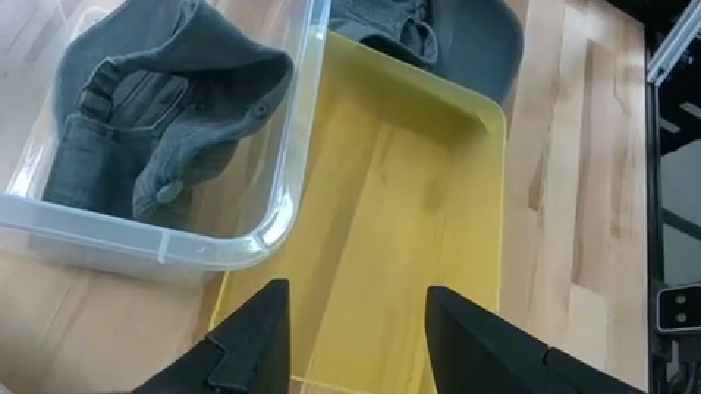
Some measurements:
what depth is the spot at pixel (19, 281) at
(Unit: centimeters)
That's 28.7cm.
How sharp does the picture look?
Slightly soft and grainy.
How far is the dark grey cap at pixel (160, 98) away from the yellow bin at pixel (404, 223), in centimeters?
About 21.6cm.
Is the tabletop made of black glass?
No, the tabletop has a light brown wood-grain look.
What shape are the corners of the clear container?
The clear container's visible corner is rounded.
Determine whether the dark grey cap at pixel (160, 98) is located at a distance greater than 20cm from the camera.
Yes
